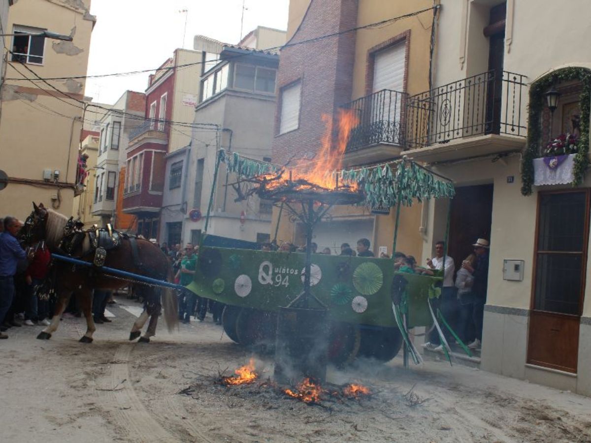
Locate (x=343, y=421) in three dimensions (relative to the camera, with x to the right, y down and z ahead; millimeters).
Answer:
(460, 1936, 6242)

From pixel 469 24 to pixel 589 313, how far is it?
597 cm

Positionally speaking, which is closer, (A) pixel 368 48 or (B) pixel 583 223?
(B) pixel 583 223

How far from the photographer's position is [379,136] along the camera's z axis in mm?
13711

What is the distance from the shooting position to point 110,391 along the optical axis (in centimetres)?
706

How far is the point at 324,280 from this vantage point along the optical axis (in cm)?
911

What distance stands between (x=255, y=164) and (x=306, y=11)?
9.00 metres

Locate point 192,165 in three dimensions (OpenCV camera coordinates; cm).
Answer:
(-457, -247, 2856)

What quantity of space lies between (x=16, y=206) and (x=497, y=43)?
641 inches

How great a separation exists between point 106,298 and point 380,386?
7.22 meters

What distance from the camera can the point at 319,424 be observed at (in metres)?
6.12

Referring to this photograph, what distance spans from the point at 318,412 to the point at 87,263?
18.0 ft

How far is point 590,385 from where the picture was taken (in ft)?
29.0

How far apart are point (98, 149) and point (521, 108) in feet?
136

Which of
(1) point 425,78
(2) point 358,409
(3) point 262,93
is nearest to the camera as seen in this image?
(2) point 358,409

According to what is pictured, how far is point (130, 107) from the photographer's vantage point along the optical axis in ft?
131

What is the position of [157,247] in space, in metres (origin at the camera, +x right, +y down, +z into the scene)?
(-2.41, 0.45, 11.31)

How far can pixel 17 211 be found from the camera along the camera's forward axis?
2145 cm

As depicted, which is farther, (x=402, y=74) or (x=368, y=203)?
(x=402, y=74)

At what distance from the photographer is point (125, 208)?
36.1m

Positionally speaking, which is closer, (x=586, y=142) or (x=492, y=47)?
(x=586, y=142)

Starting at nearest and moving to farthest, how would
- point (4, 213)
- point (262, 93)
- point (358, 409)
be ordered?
1. point (358, 409)
2. point (4, 213)
3. point (262, 93)

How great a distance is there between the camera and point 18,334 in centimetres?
1062
